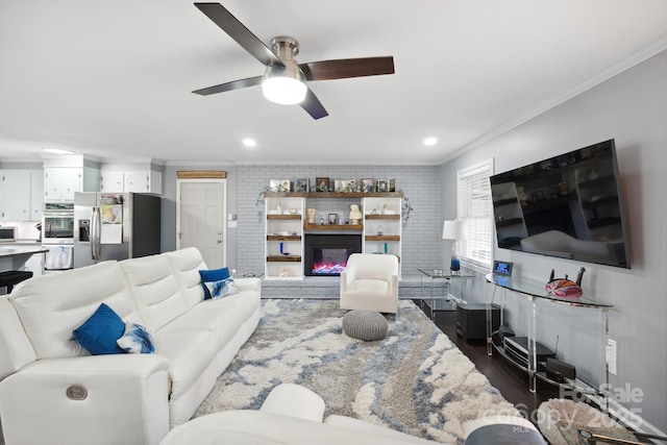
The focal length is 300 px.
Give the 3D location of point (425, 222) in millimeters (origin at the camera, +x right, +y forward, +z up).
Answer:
(1786, 5883, 0)

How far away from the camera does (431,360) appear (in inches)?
113

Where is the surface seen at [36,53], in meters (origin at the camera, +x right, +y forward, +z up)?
(-2.06, 2.11, 1.17)

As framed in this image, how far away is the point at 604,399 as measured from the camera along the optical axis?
216cm

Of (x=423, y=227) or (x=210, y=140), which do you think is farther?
(x=423, y=227)

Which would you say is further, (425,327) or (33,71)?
(425,327)

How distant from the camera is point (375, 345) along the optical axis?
319cm

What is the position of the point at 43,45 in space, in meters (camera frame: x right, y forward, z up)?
(-1.91, 2.00, 1.17)

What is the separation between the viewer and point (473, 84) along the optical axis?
2.55 metres

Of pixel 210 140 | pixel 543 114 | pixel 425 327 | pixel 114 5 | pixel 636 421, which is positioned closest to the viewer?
pixel 114 5

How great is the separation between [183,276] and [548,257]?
3610 mm

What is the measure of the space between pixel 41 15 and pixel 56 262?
511 cm

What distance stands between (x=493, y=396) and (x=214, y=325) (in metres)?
2.25

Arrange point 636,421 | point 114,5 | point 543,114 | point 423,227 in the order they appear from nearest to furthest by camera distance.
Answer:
point 114,5
point 636,421
point 543,114
point 423,227

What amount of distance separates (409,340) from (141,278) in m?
2.68

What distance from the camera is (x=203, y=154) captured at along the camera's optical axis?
17.6 feet

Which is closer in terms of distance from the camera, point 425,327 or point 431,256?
point 425,327

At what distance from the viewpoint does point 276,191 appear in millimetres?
5727

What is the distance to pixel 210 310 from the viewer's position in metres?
2.93

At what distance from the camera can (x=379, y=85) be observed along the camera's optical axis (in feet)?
8.40

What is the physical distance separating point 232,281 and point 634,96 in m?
3.94

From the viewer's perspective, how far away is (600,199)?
6.93 feet

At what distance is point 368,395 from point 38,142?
18.7ft
